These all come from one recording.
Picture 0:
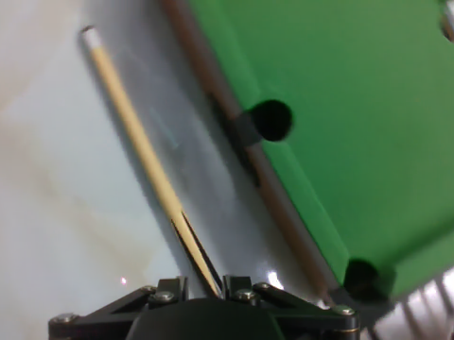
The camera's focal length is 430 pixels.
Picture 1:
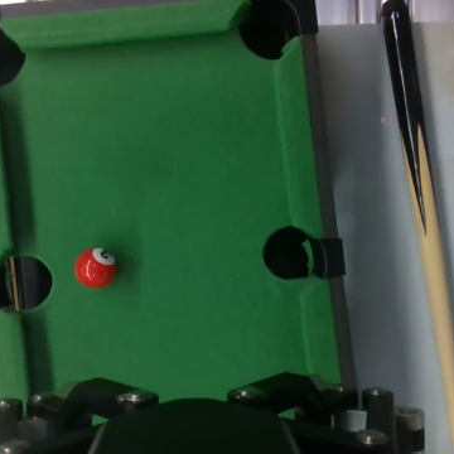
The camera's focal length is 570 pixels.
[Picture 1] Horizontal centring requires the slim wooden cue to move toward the left.
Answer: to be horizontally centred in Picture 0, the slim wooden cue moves right.
